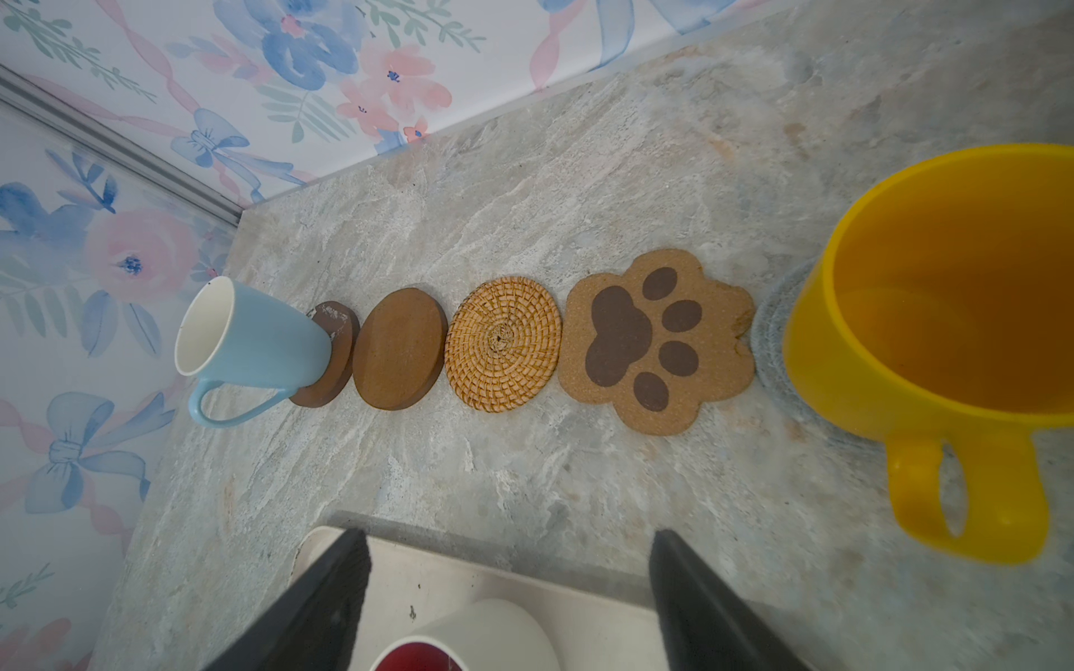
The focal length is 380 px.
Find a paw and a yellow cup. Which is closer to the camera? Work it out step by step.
Paw: pixel (656, 343), depth ~ 24.5 cm
Yellow cup: pixel (930, 289), depth ~ 18.0 cm
Comparison: 18.0 < 24.5
Closer to the camera: yellow cup
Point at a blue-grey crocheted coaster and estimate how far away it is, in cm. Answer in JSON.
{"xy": [770, 336], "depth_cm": 21.7}
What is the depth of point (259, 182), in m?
0.603
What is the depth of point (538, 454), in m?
0.268
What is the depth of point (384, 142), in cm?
49.4
